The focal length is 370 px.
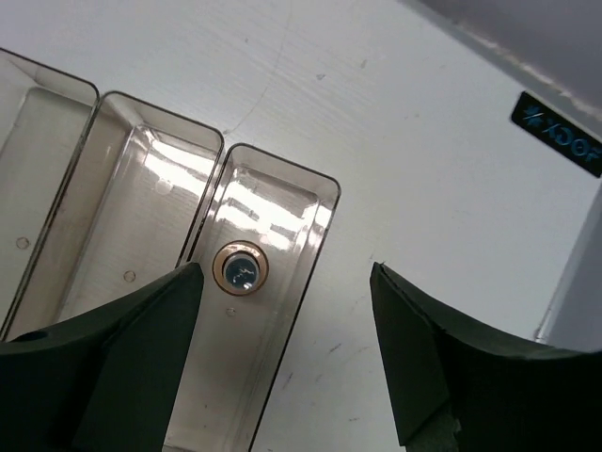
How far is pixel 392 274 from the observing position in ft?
0.434

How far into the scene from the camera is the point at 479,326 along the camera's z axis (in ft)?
0.288

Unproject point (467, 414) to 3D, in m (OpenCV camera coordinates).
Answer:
(0.031, 0.034, 0.067)

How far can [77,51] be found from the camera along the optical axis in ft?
0.901

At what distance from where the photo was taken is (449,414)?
74 mm

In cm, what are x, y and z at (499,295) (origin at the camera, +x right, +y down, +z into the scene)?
(17.6, 5.7, 32.5)

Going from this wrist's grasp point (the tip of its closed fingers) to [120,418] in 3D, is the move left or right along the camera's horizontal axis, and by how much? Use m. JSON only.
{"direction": "left", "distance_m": 0.035}

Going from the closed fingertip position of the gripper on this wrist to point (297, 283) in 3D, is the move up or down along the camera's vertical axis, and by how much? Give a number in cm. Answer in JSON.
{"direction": "down", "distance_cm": 2.5}

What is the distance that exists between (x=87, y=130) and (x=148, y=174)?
65mm

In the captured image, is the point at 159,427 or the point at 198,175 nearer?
the point at 159,427

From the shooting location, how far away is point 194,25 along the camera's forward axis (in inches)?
11.40

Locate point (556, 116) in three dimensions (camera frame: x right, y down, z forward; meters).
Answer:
(0.241, -0.109, 0.344)

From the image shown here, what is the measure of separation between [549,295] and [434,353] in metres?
0.321

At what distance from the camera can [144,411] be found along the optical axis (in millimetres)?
97

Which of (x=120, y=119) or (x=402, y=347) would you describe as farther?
(x=120, y=119)

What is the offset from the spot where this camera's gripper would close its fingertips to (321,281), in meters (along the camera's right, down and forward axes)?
(0.022, 0.024, 0.151)

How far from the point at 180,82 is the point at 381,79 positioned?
0.546 ft

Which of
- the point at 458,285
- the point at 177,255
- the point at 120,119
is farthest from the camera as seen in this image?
the point at 458,285

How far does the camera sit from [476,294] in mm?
322

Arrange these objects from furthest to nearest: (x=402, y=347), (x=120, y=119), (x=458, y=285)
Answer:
(x=458, y=285)
(x=120, y=119)
(x=402, y=347)

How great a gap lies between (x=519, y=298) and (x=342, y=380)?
0.176m

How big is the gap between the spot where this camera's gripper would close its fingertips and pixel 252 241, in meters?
0.145

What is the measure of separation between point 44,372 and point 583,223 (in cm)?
42.1

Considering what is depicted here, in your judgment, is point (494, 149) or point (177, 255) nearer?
point (177, 255)

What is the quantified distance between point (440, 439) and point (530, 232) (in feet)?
1.027

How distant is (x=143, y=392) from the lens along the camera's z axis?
96mm

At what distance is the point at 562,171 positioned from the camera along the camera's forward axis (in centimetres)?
34.2
